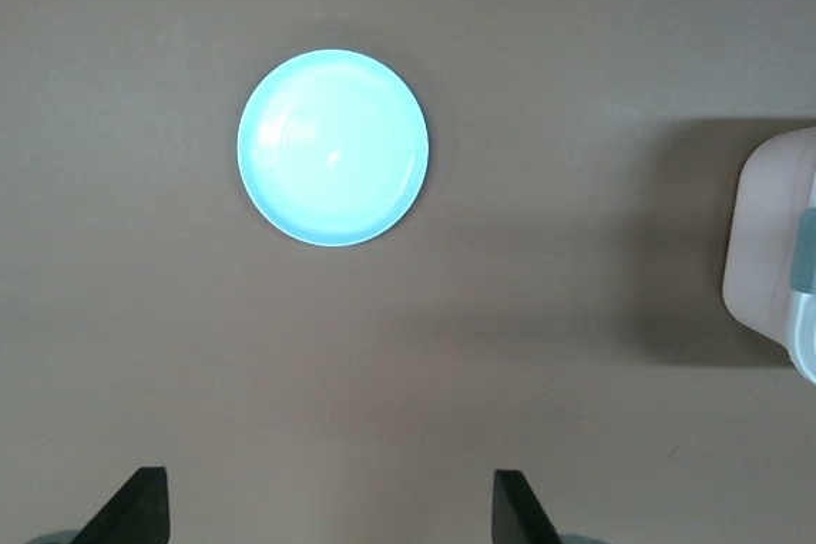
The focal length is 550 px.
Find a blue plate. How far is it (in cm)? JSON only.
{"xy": [333, 147], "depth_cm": 54.6}
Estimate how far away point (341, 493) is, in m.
0.633
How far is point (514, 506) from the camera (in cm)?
12.8
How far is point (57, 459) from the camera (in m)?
0.630
